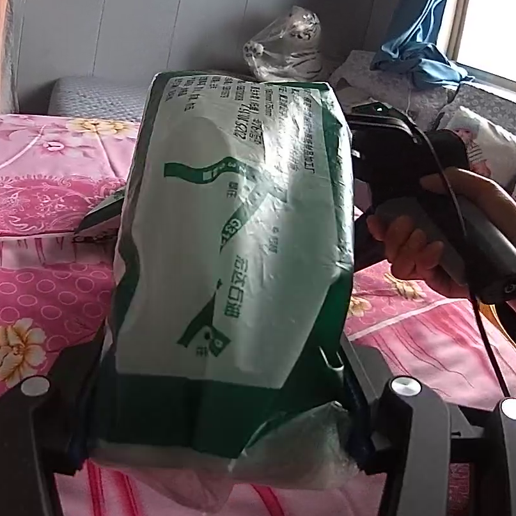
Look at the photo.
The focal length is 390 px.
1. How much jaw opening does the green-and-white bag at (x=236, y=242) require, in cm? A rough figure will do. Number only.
5
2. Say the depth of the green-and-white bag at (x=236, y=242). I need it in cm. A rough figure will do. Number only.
8
